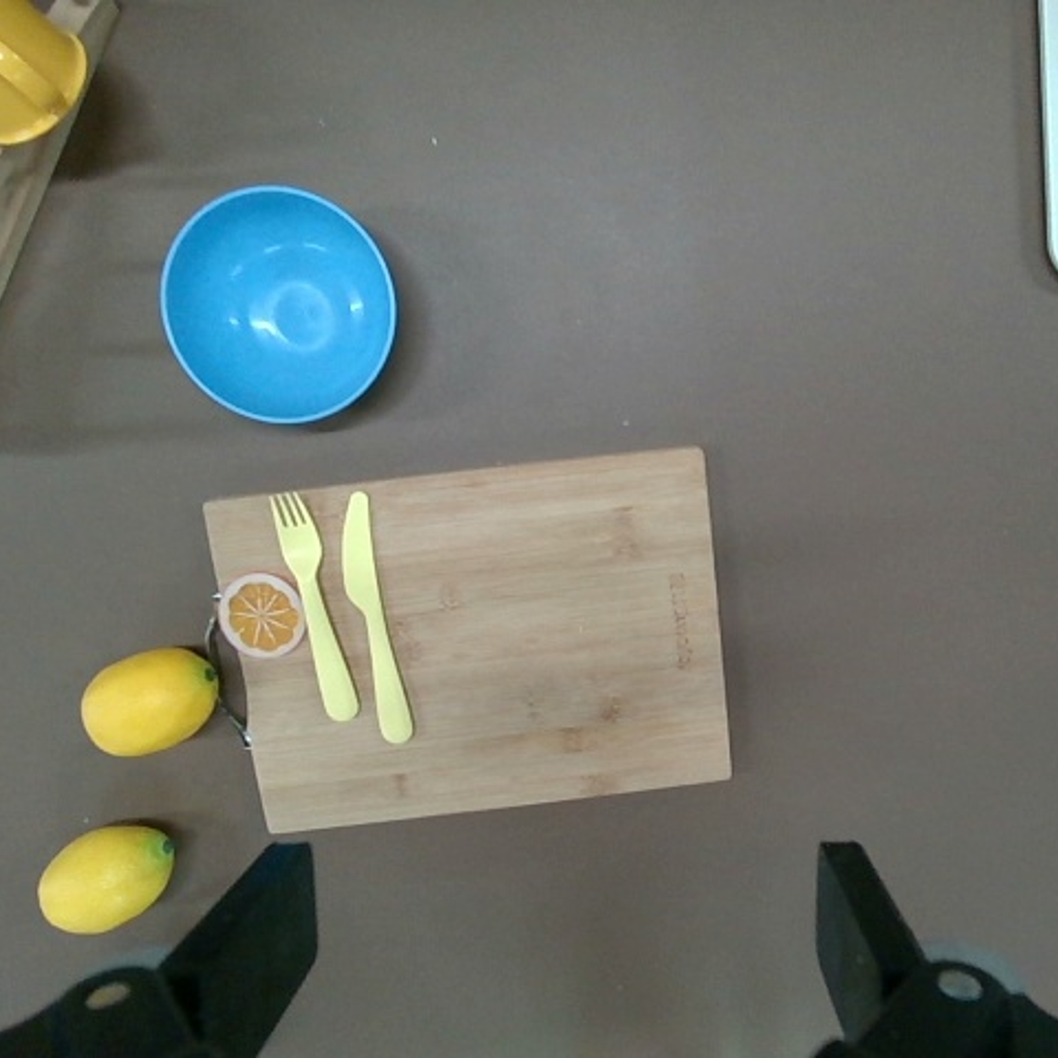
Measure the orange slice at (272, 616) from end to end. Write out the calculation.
Real size: about 5.5 cm
Endpoints: (219, 616), (303, 616)
Size in the image = 303 - 219 = 84 px
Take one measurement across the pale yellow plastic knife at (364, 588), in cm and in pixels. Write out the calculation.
Real size: about 16.5 cm
Endpoints: (348, 503), (395, 740)
Size in the image = sqrt((395 - 348)^2 + (740 - 503)^2) = 242 px
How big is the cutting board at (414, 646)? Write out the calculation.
Real size: about 32.4 cm
Endpoints: (240, 667), (718, 611)
Size in the image = sqrt((718 - 240)^2 + (667 - 611)^2) = 481 px
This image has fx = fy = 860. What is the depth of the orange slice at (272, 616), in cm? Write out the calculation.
Depth = focal length * real size / size in the image = 860 * 5.5 / 84 = 56.3 cm
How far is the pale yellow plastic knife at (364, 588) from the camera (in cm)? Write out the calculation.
Depth = focal length * real size / size in the image = 860 * 16.5 / 242 = 58.6 cm
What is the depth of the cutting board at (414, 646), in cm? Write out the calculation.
Depth = focal length * real size / size in the image = 860 * 32.4 / 481 = 57.9 cm
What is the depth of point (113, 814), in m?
0.598
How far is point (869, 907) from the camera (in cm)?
12.4
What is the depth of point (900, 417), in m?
0.582
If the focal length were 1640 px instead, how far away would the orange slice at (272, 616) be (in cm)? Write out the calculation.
Depth = focal length * real size / size in the image = 1640 * 5.5 / 84 = 107.4 cm
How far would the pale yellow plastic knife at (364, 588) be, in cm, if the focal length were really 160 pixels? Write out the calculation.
Depth = focal length * real size / size in the image = 160 * 16.5 / 242 = 10.9 cm
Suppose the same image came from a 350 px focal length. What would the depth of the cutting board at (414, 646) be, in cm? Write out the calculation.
Depth = focal length * real size / size in the image = 350 * 32.4 / 481 = 23.6 cm
